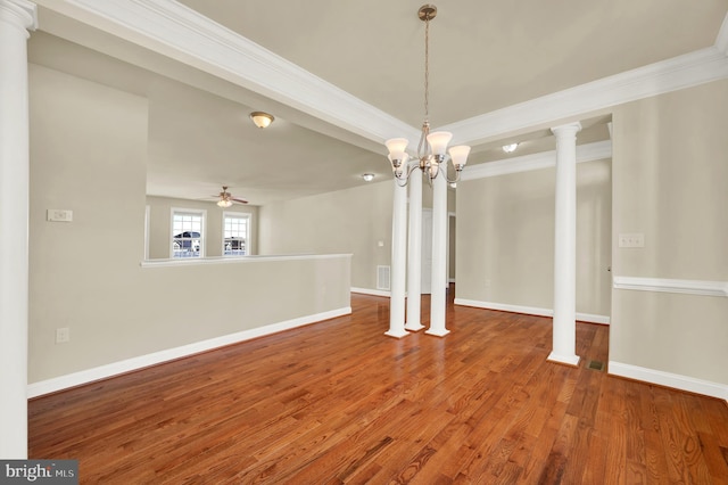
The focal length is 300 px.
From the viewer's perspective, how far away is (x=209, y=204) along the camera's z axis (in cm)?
1048

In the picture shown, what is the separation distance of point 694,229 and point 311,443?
11.4 ft

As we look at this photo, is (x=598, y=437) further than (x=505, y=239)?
No

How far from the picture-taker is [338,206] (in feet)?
27.6

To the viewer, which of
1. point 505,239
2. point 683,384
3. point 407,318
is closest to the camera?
point 683,384

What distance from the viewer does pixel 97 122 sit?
2756mm

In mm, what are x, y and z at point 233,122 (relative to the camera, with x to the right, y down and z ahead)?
(-1650, -1520, 3816)

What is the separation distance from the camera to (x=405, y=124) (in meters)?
3.89

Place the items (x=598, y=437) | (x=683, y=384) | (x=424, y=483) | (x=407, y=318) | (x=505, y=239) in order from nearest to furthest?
(x=424, y=483) < (x=598, y=437) < (x=683, y=384) < (x=407, y=318) < (x=505, y=239)

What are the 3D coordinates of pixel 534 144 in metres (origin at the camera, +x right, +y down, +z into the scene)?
(2.60, -1.50, 4.61)

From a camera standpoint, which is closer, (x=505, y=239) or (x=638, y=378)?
(x=638, y=378)

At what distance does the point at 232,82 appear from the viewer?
2461mm

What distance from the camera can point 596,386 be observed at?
270cm

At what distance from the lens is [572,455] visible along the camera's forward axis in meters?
1.80

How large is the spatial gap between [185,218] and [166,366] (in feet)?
27.4

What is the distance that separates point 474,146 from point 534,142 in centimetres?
125

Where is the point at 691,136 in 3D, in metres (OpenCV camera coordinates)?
(2.79, -0.91, 2.57)

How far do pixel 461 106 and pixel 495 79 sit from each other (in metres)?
0.59

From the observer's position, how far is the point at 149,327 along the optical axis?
3.05 meters

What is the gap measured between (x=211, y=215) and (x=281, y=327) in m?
7.79

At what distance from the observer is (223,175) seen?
6574mm

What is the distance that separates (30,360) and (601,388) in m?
4.77

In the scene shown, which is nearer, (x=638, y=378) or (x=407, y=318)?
(x=638, y=378)
